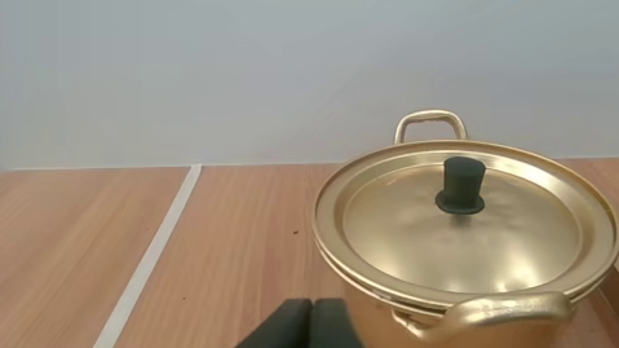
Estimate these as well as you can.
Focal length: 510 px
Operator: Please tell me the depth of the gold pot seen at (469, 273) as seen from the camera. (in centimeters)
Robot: 24.5
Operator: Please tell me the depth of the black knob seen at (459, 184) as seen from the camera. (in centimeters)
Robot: 27.0
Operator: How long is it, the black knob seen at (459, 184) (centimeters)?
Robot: 3.1
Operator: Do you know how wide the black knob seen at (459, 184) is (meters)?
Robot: 0.020
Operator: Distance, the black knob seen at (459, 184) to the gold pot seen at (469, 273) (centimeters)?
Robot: 5.1
